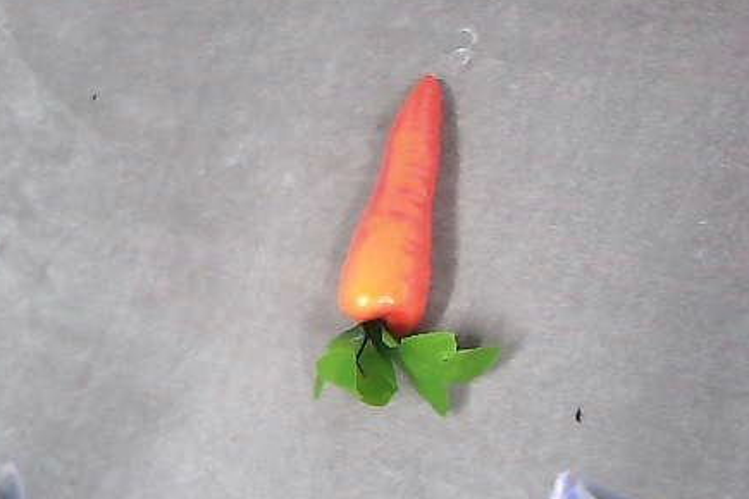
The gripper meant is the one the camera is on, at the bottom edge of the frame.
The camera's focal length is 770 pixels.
Distance from the jaw tips to the carrot at x=386, y=271 along the approach axis? 22.1 centimeters along the approach axis.
The carrot at x=386, y=271, left of the hand or right of it? The carrot at x=386, y=271? right.
